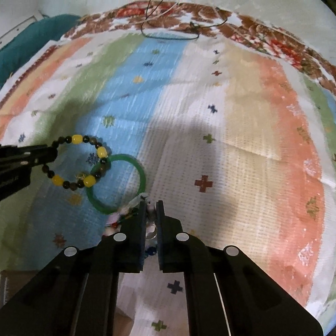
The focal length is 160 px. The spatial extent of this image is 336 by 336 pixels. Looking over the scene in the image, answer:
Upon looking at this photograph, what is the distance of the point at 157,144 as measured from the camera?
195 millimetres

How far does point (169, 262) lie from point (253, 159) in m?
0.173

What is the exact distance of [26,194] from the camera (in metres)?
0.162

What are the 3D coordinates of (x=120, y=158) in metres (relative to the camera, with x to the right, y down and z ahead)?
(-0.058, -0.011, 0.189)

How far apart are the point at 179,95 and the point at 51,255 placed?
0.289 metres

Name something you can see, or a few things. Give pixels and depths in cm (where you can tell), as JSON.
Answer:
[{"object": "yellow-and-dark bracelet", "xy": [75, 139]}, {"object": "green bangle", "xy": [139, 170]}, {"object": "striped cloth", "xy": [232, 129], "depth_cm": 20.6}]

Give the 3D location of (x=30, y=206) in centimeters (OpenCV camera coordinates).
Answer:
(-19.1, 5.4, 15.5)

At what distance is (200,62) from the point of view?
284 millimetres

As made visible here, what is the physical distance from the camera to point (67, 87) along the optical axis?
0.850ft

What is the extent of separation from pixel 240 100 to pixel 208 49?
0.208m

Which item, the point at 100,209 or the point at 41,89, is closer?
the point at 100,209

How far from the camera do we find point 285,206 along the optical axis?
0.162m

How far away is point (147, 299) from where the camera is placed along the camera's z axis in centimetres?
12.3

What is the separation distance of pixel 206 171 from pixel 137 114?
125mm

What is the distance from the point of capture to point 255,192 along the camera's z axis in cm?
17.0

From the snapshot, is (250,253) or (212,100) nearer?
(250,253)

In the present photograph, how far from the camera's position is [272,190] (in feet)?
0.563
